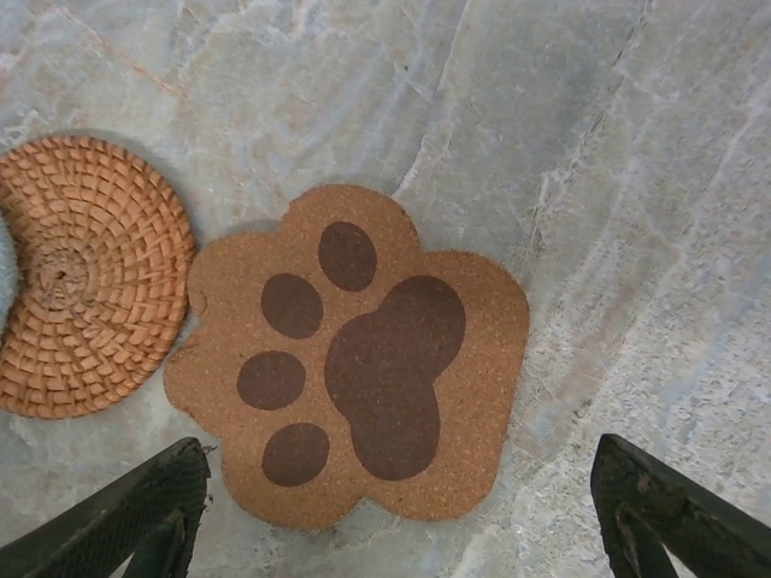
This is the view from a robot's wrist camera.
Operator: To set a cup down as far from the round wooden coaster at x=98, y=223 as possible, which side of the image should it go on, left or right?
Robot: right
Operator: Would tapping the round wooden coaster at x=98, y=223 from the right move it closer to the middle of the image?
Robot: no
